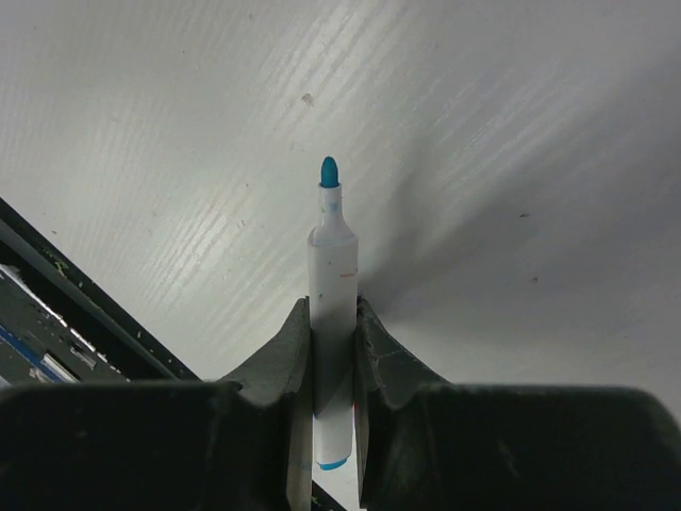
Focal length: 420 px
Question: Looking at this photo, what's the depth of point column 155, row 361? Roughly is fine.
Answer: Roughly 24 centimeters from the viewpoint.

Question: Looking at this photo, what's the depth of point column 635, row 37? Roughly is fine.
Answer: Roughly 9 centimeters from the viewpoint.

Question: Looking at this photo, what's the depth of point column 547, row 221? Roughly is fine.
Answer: Roughly 11 centimeters from the viewpoint.

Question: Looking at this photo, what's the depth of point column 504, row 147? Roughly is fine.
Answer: Roughly 11 centimeters from the viewpoint.

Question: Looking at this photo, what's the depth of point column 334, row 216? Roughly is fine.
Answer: Roughly 10 centimeters from the viewpoint.

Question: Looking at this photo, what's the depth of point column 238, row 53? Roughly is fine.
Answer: Roughly 12 centimeters from the viewpoint.

